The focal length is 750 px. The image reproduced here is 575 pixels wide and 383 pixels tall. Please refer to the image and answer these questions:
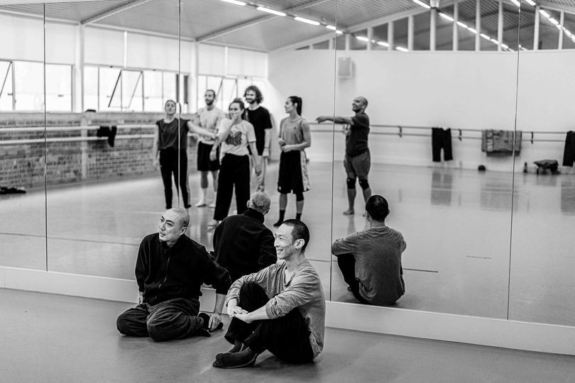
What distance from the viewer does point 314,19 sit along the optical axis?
5590 mm

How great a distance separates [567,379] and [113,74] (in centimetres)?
511

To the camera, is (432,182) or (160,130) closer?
(432,182)

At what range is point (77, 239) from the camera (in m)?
7.54

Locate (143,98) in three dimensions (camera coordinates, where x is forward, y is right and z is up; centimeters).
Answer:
(685, -132, 85)

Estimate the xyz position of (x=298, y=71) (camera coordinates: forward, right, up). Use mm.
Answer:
(5734, 85, 919)

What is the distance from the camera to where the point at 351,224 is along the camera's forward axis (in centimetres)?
563

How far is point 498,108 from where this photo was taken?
5.16 meters

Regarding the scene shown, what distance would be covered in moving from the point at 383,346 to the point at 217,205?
261cm

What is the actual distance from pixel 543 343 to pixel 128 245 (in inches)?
164

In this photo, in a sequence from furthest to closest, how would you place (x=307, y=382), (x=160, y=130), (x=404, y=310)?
1. (x=160, y=130)
2. (x=404, y=310)
3. (x=307, y=382)

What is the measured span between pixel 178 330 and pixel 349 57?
2301mm

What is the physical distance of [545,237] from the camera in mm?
5211

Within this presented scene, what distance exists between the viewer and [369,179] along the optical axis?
557cm

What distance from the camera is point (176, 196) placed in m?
6.86

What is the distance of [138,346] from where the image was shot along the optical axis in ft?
15.1

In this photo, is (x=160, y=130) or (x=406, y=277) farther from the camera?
(x=160, y=130)

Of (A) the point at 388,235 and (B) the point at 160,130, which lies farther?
(B) the point at 160,130

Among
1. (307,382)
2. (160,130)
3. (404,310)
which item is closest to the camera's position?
(307,382)

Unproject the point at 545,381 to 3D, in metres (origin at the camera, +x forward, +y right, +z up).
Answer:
(4.07, 1.41, -1.04)

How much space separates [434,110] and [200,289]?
2.10m

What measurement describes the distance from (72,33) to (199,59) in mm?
1579

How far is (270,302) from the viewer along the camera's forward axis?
4.04 m
